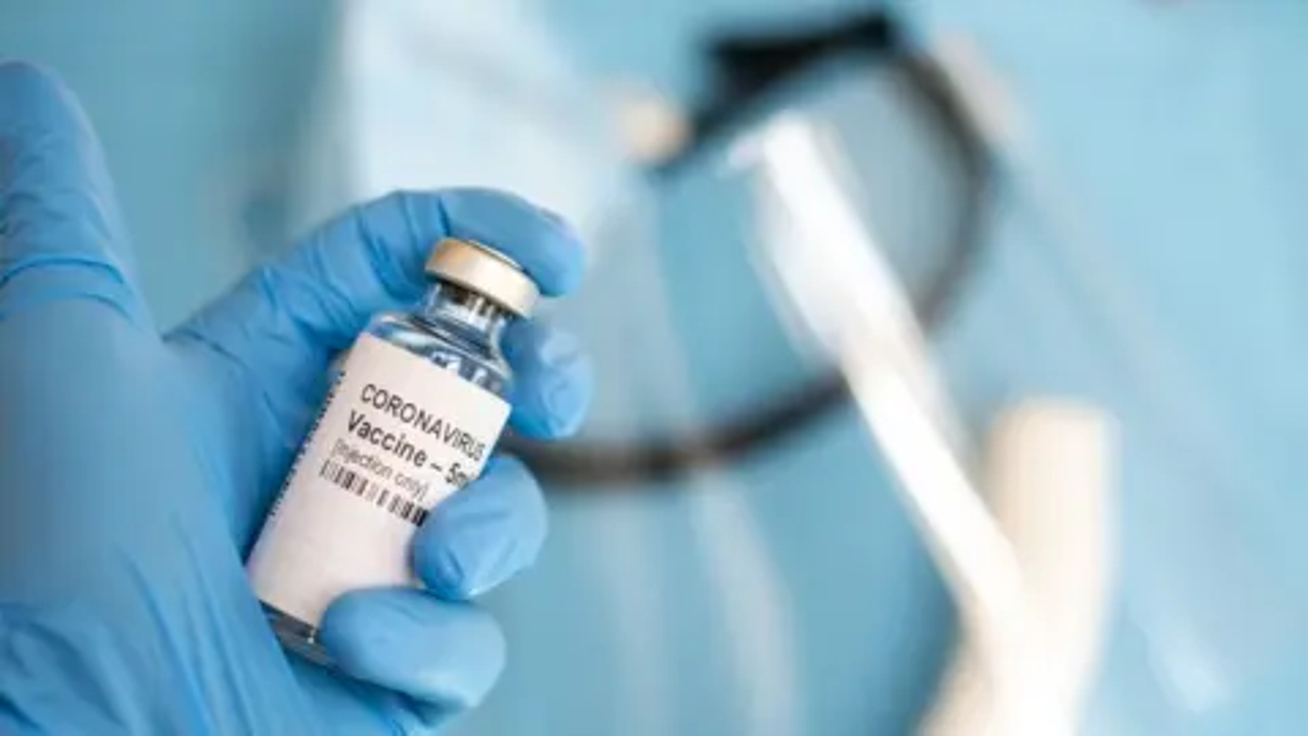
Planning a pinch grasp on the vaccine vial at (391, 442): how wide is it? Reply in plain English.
Width-wise, the vaccine vial at (391, 442) comes in at 23 millimetres.

